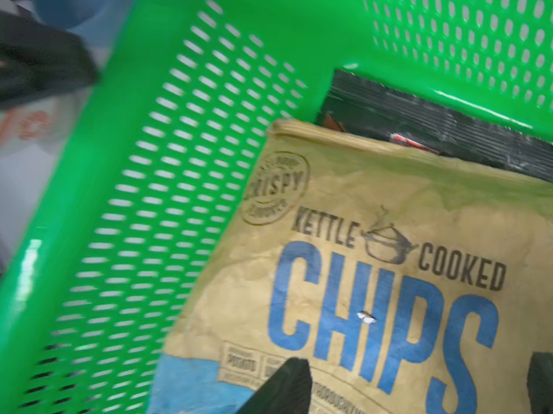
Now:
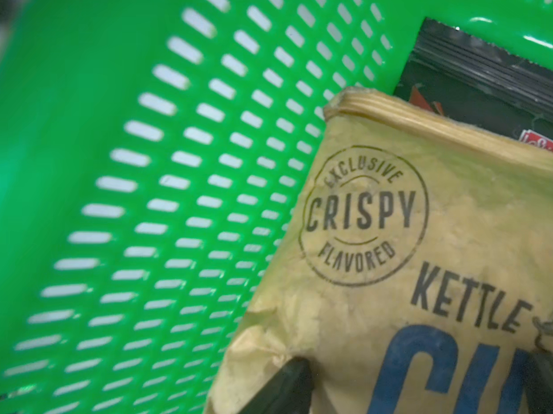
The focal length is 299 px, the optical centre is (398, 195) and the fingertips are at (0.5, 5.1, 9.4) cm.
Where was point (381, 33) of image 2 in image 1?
[295, 78]
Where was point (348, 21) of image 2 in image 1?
[268, 75]
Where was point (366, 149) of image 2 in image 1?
[281, 152]
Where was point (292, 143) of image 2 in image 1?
[238, 151]
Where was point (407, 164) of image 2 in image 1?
[303, 158]
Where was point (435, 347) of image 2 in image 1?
[306, 253]
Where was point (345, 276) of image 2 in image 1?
[259, 220]
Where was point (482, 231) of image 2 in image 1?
[335, 187]
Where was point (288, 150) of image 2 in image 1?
[236, 155]
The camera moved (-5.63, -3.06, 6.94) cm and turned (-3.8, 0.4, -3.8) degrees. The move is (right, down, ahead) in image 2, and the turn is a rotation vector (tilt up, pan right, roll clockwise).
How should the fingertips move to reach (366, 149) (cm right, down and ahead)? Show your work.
Match in image 1: (281, 152)
Lens distortion: small
Without the rotation = (281, 152) rotated by (3.8, -0.4, 3.8) degrees = (281, 124)
Shift in x = 281 − 366 = -85 px
Pixels from centre = 281 − 398 = -117 px
Depth = (focal length × move right − pixels from centre × move ahead) ÷ shift = (299 × (-5.63) − (-117) × 6.94) ÷ (-85) = (-1683.37 − (-811.98)) ÷ (-85) = -871.39 ÷ (-85) = 10.3 cm
Right of the camera = (x − centre x) × depth ÷ focal length = (366 − 398) × 10.3 ÷ 299 = -1.1 cm
Down from the camera = (y − centre y) × depth ÷ focal length = (149 − 195) × 10.3 ÷ 299 = -1.6 cm
From the fingertips = (right, down, depth) − fingertips = (-1.1, -1.6, 10.3) − (0.5, 5.1, 9.4) = (-1.6, -6.7, 0.9) cm
Would the fingertips close on that exact spot? no
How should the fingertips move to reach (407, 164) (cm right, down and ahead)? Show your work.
Match in image 1: (303, 158)
Lens distortion: small
Without the rotation = (303, 158) rotated by (3.8, -0.4, 3.8) degrees = (303, 131)
Shift in x = 303 − 407 = -104 px
Pixels from centre = 303 − 398 = -95 px
Depth = (focal length × move right − pixels from centre × move ahead) ÷ shift = (299 × (-5.63) − (-95) × 6.94) ÷ (-104) = (-1683.37 − (-659.3)) ÷ (-104) = -1024.07 ÷ (-104) = 9.8 cm
Right of the camera = (x − centre x) × depth ÷ focal length = (407 − 398) × 9.8 ÷ 299 = 0.3 cm
Down from the camera = (y − centre y) × depth ÷ focal length = (164 − 195) × 9.8 ÷ 299 = -1.0 cm
From the fingertips = (right, down, depth) − fingertips = (0.3, -1.0, 9.8) − (0.5, 5.1, 9.4) = (-0.2, -6.1, 0.4) cm
Would the fingertips close on that exact spot? no
